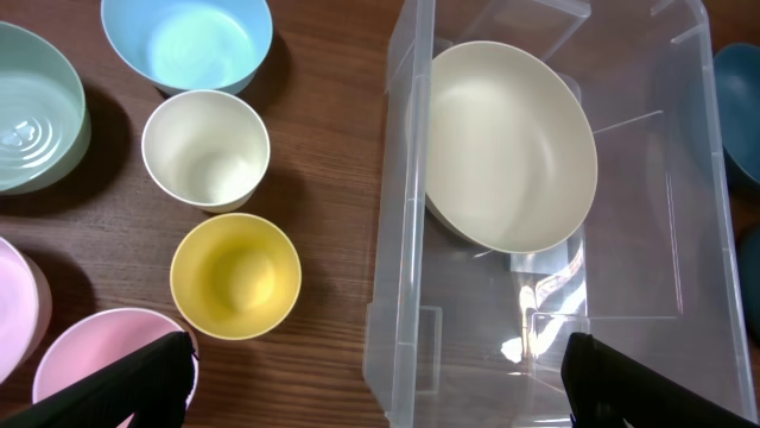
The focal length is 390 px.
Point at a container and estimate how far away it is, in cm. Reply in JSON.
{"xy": [476, 310], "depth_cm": 36.7}
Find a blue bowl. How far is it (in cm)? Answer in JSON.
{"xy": [194, 43], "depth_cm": 33.4}
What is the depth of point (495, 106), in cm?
39.5
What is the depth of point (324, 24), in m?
0.377
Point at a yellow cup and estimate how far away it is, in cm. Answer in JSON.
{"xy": [235, 265], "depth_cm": 30.9}
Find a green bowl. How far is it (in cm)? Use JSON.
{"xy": [43, 108], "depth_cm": 29.0}
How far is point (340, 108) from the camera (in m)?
0.365
